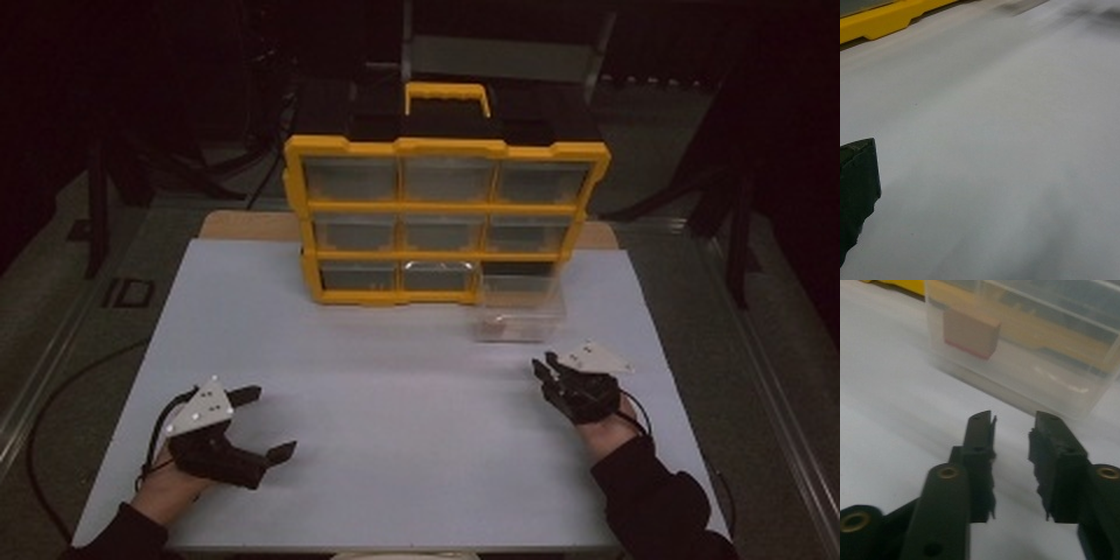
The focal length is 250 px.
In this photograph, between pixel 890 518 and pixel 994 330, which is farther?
pixel 994 330

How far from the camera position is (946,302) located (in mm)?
143

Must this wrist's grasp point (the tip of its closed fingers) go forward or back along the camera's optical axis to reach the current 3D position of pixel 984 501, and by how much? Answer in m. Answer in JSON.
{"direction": "back", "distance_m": 0.032}

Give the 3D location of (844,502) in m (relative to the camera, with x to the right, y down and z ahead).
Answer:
(-0.070, 0.042, 0.132)

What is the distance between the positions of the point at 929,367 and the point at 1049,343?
0.104 meters

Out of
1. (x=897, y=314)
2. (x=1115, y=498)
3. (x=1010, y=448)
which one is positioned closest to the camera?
(x=1115, y=498)

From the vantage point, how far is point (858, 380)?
0.183m

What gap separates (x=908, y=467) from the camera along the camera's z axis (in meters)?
0.148

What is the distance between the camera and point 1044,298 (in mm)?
111

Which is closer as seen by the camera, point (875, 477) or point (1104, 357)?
point (1104, 357)

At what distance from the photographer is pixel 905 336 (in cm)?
22.0

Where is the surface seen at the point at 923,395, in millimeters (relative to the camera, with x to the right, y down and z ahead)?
(-40, -17, 182)

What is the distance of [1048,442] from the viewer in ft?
0.282

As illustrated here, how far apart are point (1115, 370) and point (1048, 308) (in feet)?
0.148

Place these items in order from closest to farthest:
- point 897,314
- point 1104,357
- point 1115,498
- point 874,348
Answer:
1. point 1115,498
2. point 1104,357
3. point 874,348
4. point 897,314

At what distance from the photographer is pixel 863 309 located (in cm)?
23.8

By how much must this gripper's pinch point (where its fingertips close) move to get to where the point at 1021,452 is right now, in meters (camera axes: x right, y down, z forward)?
(0.014, 0.014, 0.050)

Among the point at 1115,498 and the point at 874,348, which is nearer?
the point at 1115,498

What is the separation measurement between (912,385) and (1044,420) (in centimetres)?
11.7

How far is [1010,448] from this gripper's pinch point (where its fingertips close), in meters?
0.053

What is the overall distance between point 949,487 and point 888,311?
224 millimetres

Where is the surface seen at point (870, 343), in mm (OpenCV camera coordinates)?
(-89, -63, 210)

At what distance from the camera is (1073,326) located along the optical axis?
4.51 inches

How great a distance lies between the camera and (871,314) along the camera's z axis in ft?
0.771

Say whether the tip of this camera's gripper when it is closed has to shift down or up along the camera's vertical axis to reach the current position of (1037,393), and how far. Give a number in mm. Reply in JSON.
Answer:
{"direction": "up", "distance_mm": 23}

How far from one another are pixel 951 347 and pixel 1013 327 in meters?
0.046
